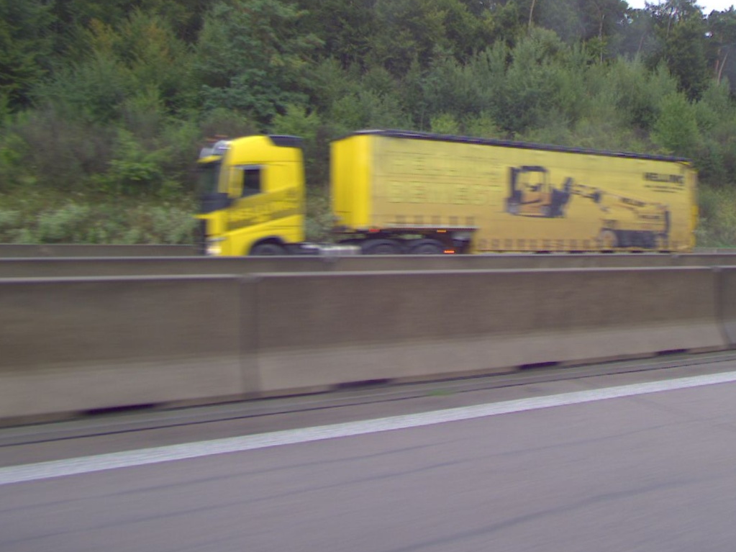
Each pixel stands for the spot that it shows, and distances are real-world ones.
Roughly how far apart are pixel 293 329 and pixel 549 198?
657 inches

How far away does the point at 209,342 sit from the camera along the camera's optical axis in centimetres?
616

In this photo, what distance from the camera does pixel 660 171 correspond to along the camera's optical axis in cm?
2360

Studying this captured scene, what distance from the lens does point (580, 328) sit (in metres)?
7.73

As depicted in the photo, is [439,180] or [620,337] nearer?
[620,337]

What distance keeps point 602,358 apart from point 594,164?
1605cm

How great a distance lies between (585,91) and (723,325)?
2099 inches

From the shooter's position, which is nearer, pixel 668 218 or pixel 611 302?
pixel 611 302

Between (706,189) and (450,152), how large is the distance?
1111 centimetres

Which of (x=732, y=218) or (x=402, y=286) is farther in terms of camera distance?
(x=732, y=218)

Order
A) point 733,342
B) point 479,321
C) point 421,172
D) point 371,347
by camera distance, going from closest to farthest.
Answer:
point 371,347 < point 479,321 < point 733,342 < point 421,172

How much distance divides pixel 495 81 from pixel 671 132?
55.5 ft

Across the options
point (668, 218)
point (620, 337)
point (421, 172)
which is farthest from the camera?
point (668, 218)

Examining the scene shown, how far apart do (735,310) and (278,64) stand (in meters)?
39.6

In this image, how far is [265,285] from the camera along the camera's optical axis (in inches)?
250

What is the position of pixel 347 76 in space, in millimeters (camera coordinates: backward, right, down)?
(-57178, -1700, -15504)

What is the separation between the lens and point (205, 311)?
6.17 m

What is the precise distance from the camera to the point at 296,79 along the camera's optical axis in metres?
44.4

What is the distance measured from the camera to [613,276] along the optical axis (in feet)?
26.3

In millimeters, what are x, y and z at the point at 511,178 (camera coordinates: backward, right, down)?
(-21039, 4344, -2828)

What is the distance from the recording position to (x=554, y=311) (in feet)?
25.2

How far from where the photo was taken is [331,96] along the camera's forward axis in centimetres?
5068

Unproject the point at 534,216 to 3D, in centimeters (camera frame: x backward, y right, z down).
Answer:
(-2151, 515, -174)
